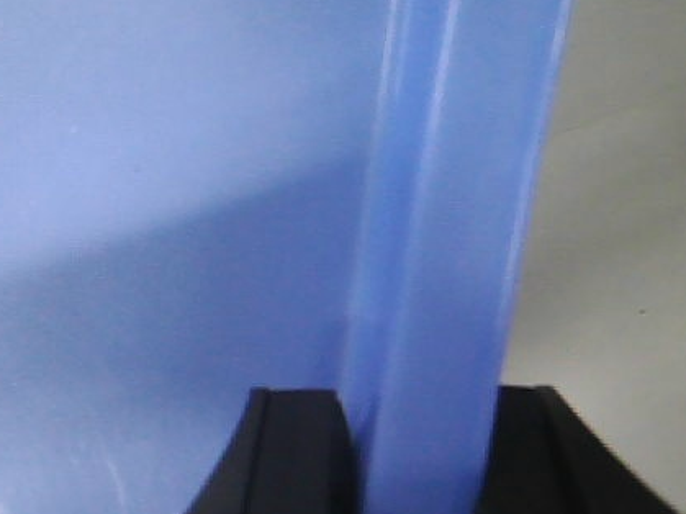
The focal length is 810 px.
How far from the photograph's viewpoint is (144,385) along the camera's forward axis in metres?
0.16

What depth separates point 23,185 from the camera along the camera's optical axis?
16.2 centimetres

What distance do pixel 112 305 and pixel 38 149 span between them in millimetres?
34

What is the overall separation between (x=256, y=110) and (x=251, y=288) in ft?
0.12

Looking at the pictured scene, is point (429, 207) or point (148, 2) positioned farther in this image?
point (148, 2)

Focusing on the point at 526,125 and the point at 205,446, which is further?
the point at 205,446

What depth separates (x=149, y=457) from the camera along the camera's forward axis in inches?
6.55

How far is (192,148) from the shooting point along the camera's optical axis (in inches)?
6.41

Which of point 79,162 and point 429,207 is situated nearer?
point 429,207

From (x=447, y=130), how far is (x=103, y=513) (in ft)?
0.38

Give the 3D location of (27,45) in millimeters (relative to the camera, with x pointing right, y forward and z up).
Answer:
(-61, 162, 42)

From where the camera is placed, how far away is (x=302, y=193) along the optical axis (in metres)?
0.16

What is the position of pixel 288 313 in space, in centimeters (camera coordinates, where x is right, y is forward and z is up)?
(-1.1, 16.3, -1.1)

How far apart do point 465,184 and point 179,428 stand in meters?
0.10

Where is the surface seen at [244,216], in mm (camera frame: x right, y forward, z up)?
(-19, 162, 8)

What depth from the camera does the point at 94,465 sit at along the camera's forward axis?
165mm

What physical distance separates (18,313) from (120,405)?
1.02 inches

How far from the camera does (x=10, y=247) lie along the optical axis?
0.16 m

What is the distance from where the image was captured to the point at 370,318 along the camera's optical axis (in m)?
0.16

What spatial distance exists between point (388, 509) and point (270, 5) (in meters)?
0.11

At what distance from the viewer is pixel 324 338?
0.537 feet
